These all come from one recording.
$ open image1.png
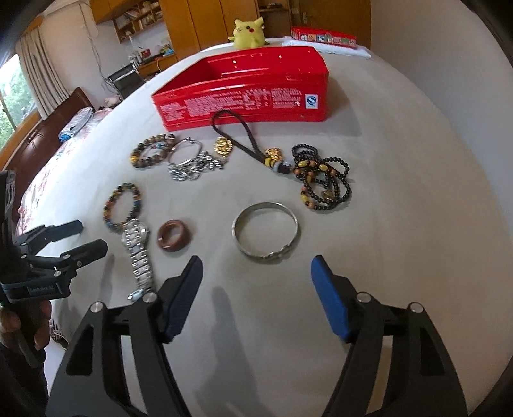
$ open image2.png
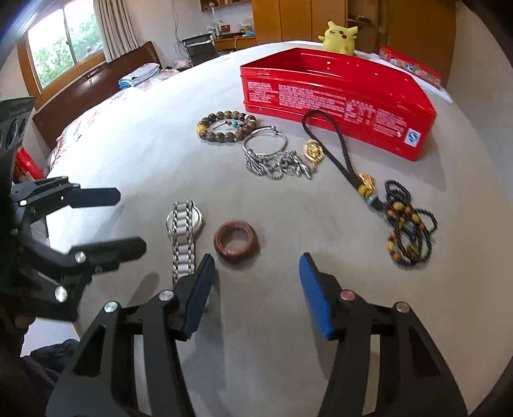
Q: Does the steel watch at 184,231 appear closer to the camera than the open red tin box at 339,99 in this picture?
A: Yes.
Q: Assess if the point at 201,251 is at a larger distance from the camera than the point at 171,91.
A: No.
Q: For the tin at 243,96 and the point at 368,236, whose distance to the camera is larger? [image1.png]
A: The tin at 243,96.
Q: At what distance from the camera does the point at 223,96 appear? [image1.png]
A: 21.5 cm.
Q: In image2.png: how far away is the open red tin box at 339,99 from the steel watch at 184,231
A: 20.0 cm.
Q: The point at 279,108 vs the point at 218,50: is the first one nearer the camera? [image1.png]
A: Yes.
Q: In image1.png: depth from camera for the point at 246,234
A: 15.1 cm.
